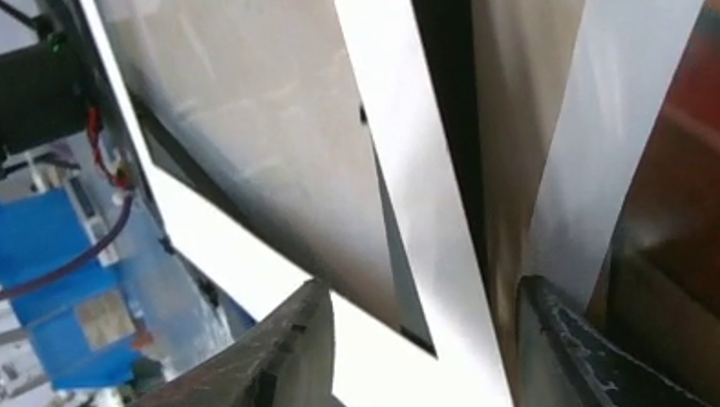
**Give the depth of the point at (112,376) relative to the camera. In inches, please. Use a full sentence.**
The z-distance from the camera to the point at (112,376) is 39.3 inches.

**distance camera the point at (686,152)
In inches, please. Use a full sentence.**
The distance from the camera to the point at (686,152) is 3.9 inches.

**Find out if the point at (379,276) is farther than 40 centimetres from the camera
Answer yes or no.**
no

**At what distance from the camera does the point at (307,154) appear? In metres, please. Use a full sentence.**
The camera sees the point at (307,154) at a depth of 0.234 metres.

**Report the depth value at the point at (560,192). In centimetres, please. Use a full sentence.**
The depth of the point at (560,192) is 12.8 centimetres.

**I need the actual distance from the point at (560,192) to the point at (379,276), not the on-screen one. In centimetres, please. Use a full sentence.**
distance from the point at (560,192) to the point at (379,276) is roughly 10.1 centimetres

